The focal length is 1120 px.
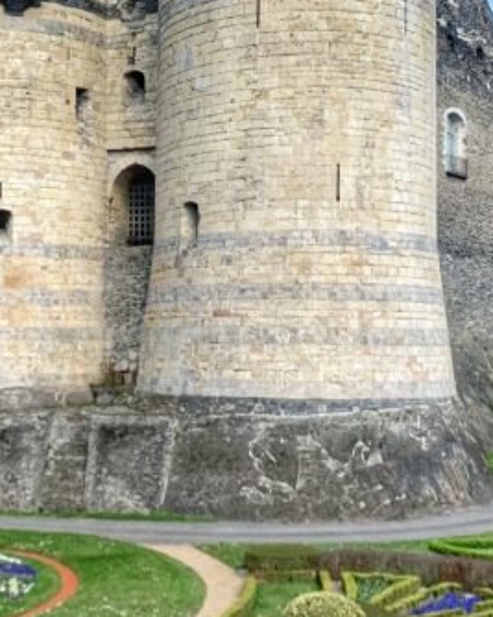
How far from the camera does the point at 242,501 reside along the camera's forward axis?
26.3 metres

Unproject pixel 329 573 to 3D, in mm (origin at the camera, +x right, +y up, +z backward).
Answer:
(1520, -4888, -20711)

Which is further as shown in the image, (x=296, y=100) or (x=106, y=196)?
(x=106, y=196)

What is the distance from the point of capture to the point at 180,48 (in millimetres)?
29672

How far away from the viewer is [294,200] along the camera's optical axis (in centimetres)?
2791

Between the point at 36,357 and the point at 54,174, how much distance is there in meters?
5.24

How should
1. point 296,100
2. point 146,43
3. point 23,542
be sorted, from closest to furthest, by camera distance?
point 23,542 → point 296,100 → point 146,43

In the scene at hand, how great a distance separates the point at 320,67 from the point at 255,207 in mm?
3784

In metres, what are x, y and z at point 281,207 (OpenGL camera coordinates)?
(0.85, 2.49, -27.94)

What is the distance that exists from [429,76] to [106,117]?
9.53 m

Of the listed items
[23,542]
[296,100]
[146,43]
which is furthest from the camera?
[146,43]

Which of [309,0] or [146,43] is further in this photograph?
[146,43]

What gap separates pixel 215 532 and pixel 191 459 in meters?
2.91

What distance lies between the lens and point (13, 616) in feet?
57.7

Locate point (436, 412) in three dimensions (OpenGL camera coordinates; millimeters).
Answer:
(4787, -2653, -28840)

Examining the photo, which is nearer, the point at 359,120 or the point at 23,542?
the point at 23,542

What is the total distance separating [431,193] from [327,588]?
1364cm

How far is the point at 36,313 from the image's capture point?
102 feet

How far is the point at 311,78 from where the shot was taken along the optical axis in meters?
28.0

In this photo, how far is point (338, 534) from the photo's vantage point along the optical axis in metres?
24.5

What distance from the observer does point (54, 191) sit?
31.4 meters

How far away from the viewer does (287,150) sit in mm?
27969

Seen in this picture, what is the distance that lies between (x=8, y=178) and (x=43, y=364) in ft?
17.4
